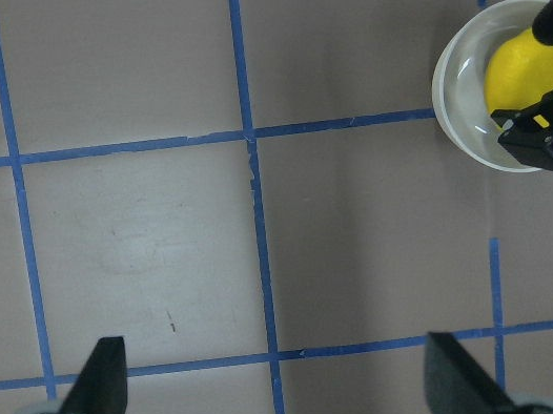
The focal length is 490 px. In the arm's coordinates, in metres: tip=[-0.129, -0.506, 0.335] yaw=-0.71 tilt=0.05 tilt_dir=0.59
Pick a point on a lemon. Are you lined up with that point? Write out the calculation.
Lemon: pixel (527, 68)
Where the gripper would land: (244, 203)
Gap right in the image ≈ 0.235 m
Gap up in the image ≈ 0.120 m
Image right, in the arm's axes = (cos(yaw), sin(yaw)) = (cos(-0.71), sin(-0.71)) = (0.758, -0.652)
Image up, in the arm's axes = (-sin(yaw), cos(yaw)) = (0.652, 0.758)
Move = gap right * image right + gap up * image up = 0.235 * (0.758, -0.652) + 0.120 * (0.652, 0.758) = (0.256, -0.062) m
Goal = tip + move = (-0.129, -0.506) + (0.256, -0.062) = (0.127, -0.568) m
Distance to move = sqrt(0.256^2 + (-0.062)^2) = 0.263 m
Lined up (within 0.02 m)? 0.263 >= 0.02, so no
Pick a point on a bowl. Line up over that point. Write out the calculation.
Bowl: pixel (458, 100)
Where the gripper would land: (244, 203)
Gap right in the image ≈ 0.212 m
Gap up in the image ≈ 0.100 m
Image right, in the arm's axes = (cos(yaw), sin(yaw)) = (cos(-0.71), sin(-0.71)) = (0.758, -0.652)
Image up, in the arm's axes = (-sin(yaw), cos(yaw)) = (0.652, 0.758)
Move = gap right * image right + gap up * image up = 0.212 * (0.758, -0.652) + 0.100 * (0.652, 0.758) = (0.226, -0.062) m
Goal = tip + move = (-0.129, -0.506) + (0.226, -0.062) = (0.097, -0.568) m
Distance to move = sqrt(0.226^2 + (-0.062)^2) = 0.234 m
Already lined up (within 0.02 m)? 0.234 >= 0.02, so no
